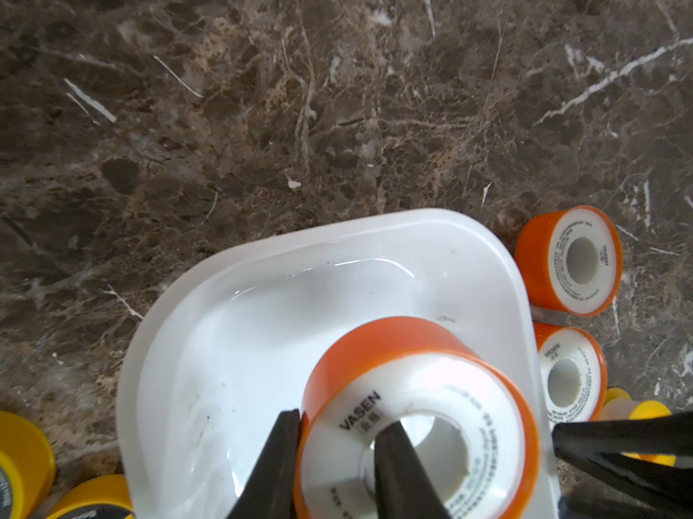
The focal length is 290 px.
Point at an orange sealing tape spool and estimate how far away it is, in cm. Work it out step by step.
Location: (398, 370)
Edge pixels: (302, 418), (533, 418)
Span in pixels = 533 − 302 = 231 px
Actual span ≈ 6.6 cm
Depth = focal length × actual span / span in pixels = 290 × 6.6 / 231 = 8.3 cm
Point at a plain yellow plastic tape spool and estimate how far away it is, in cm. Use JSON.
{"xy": [6, 442], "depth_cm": 12.0}
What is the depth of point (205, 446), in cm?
14.5
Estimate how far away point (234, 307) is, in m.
0.15
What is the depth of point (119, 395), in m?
0.09
